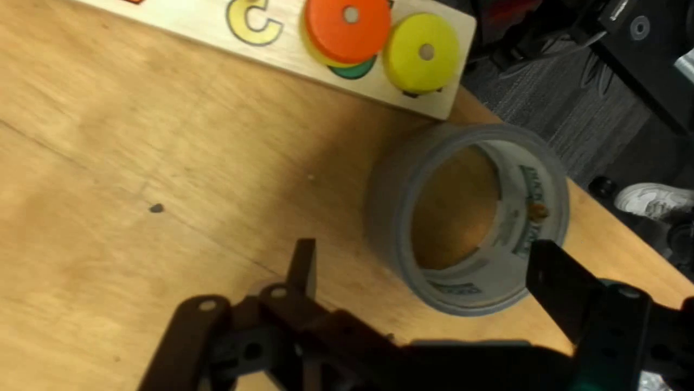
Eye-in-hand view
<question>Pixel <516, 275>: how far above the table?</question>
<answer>About 1.6 in.</answer>
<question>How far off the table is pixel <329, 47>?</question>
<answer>About 1.3 in.</answer>
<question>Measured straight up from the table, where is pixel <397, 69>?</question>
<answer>About 0.9 in.</answer>
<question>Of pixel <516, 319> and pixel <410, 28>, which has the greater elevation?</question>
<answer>Pixel <410, 28>.</answer>
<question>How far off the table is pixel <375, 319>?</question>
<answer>About 0.0 in.</answer>
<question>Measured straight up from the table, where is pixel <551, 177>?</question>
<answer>About 1.9 in.</answer>
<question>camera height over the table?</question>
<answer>About 8.2 in.</answer>
